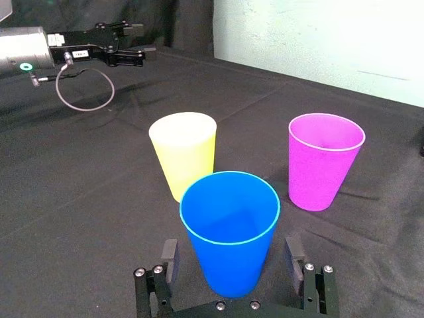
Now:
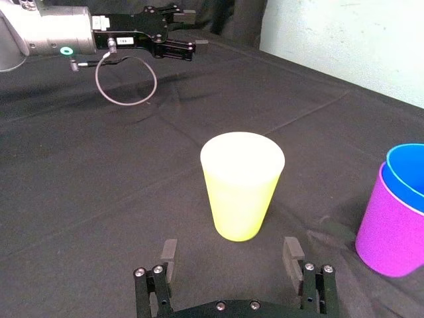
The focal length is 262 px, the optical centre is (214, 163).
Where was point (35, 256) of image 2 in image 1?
[13, 241]
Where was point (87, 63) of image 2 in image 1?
[47, 78]
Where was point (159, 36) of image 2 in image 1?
[111, 47]
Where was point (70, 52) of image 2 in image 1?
[30, 67]
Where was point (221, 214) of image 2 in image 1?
[173, 180]
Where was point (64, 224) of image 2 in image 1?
[38, 214]
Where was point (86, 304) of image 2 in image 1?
[64, 269]
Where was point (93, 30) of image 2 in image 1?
[49, 47]
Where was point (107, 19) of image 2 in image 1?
[62, 36]
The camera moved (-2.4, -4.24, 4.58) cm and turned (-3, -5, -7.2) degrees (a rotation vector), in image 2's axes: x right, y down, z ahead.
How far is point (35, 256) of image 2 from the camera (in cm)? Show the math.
Same point in image 1: (13, 241)
Lens distortion: small
Without the rotation = (13, 241) rotated by (3, 5, 7.2) degrees = (42, 200)
Disparity in y = 200 - 256 = -56 px
Pixels from centre = 200 - 163 = 37 px
Depth = (focal length · move down - pixels from centre · move ahead) / disparity = (262 · (-4.24) - 37 · 4.58) / (-56) = (-1110.88 - 169.46) / (-56) = -1280.34 / (-56) = 22.9 cm
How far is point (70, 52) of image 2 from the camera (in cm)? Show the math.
Same point in image 1: (30, 67)
Lens distortion: small
Without the rotation = (30, 67) rotated by (3, 5, 7.2) degrees = (72, 36)
Disparity in y = 36 - 52 = -16 px
Pixels from centre = 36 - 163 = -127 px
Depth = (focal length · move down - pixels from centre · move ahead) / disparity = (262 · (-4.24) - (-127) · 4.58) / (-16) = (-1110.88 - (-581.66)) / (-16) = -529.22 / (-16) = 33.1 cm
